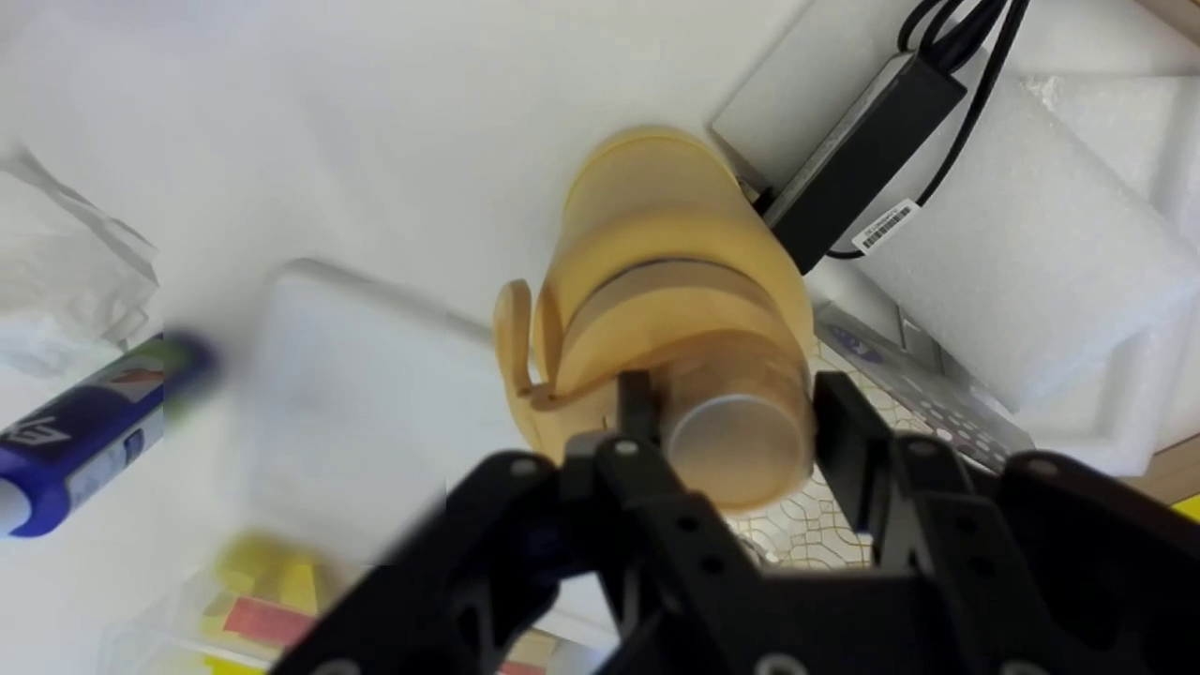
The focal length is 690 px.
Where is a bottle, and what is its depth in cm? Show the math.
Position in the image: (72, 443)
Opposite edges: (63, 392), (126, 467)
Size in the image = sqrt((126 - 63)**2 + (467 - 392)**2) = 98 px
Real size ~ 5.0 cm
Depth = focal length * real size / size in the image = 690 * 5.0 / 98 = 35.2 cm
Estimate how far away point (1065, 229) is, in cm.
35.0
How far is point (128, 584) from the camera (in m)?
0.54
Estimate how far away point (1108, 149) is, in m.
0.37
